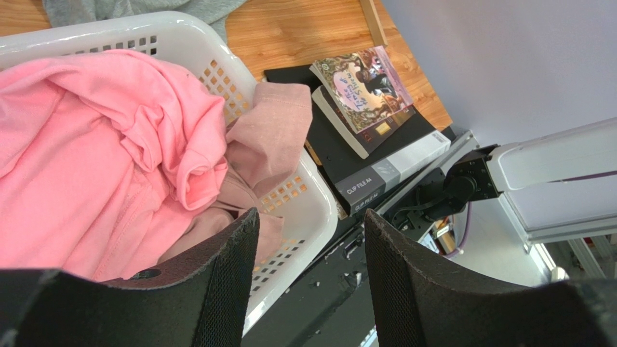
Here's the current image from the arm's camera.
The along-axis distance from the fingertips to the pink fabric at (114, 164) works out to 79mm.
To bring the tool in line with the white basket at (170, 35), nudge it left.
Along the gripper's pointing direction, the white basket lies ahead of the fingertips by 205mm.
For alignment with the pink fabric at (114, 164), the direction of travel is left.
